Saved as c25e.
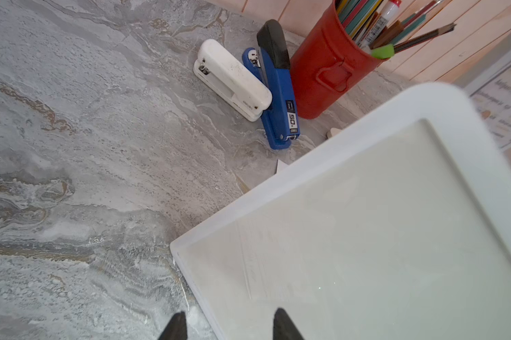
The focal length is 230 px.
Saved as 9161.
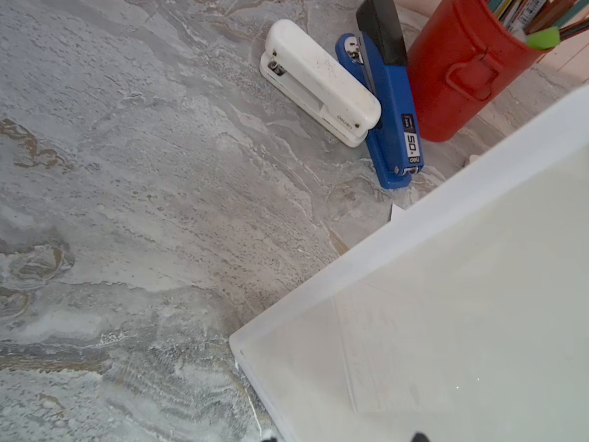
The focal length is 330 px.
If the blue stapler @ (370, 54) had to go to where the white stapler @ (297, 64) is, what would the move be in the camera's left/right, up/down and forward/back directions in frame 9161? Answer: Left by 5.8 cm; down by 2.5 cm; back by 2.9 cm.
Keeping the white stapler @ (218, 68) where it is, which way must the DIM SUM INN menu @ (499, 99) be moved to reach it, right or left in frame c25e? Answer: Left.
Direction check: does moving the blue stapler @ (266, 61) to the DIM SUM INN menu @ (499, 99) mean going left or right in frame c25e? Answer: Right.
